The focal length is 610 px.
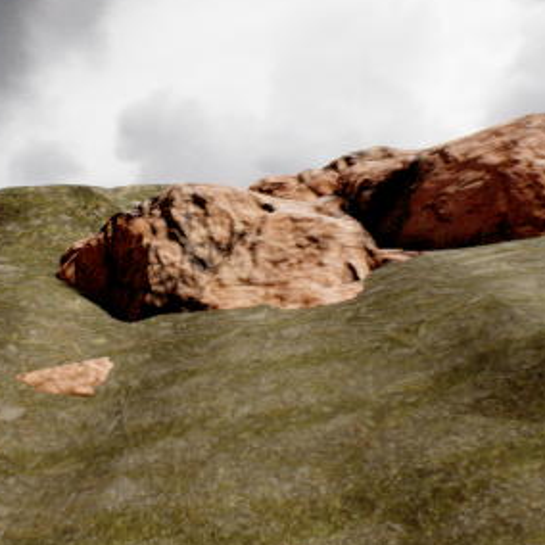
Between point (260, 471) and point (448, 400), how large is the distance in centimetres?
370

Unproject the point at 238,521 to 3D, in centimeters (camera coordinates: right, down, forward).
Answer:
(-62, 393, 995)

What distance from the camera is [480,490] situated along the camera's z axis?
29.8ft

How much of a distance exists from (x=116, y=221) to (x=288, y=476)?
21.5m

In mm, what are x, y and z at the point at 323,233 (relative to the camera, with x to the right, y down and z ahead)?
(1848, -1632, 25965)

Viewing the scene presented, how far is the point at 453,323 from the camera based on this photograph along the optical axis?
50.1 feet

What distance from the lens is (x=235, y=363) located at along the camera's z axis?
652 inches

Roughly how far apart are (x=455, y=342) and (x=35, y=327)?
49.6 ft

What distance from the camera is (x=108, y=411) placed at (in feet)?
50.7

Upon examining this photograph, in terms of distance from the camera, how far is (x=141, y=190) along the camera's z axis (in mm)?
51898

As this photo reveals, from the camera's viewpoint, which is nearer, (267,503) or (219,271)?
(267,503)

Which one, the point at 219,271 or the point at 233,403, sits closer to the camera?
the point at 233,403

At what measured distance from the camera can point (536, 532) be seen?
809cm

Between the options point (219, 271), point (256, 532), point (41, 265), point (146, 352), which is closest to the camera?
point (256, 532)

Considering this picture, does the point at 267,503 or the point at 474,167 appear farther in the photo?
the point at 474,167

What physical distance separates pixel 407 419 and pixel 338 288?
10245 millimetres

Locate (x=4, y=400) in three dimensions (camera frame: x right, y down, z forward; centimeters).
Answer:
(-775, 370, 1672)

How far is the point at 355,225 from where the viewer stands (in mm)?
27511

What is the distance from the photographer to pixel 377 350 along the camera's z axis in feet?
51.6

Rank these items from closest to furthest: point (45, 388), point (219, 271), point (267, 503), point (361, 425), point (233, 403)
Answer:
1. point (267, 503)
2. point (361, 425)
3. point (233, 403)
4. point (45, 388)
5. point (219, 271)

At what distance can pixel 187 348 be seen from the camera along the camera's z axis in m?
19.2

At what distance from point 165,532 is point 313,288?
13.2 meters

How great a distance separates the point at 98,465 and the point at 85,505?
4.96 ft
